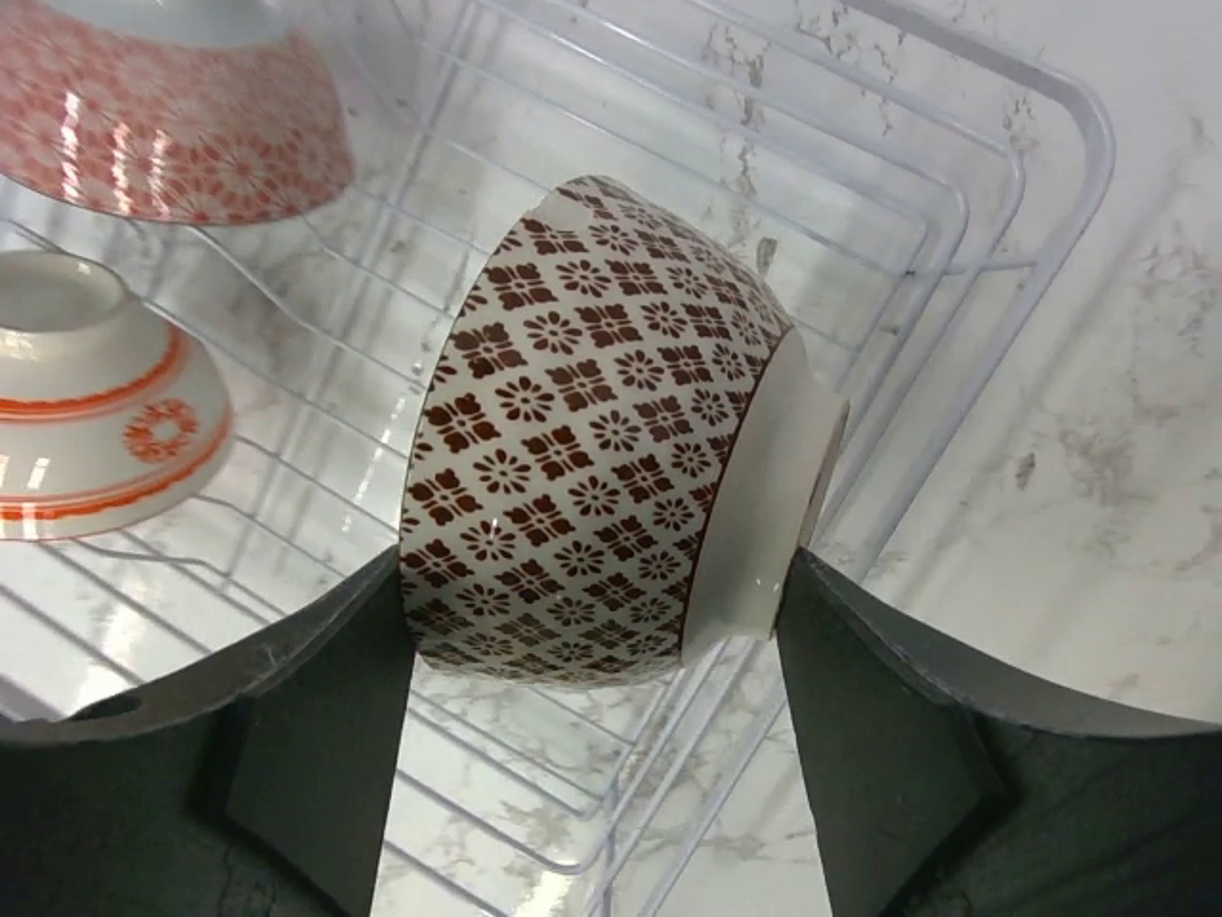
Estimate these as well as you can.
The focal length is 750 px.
width (the beige lattice-patterned ceramic bowl at pixel (631,430)) (centimeters) ... 7
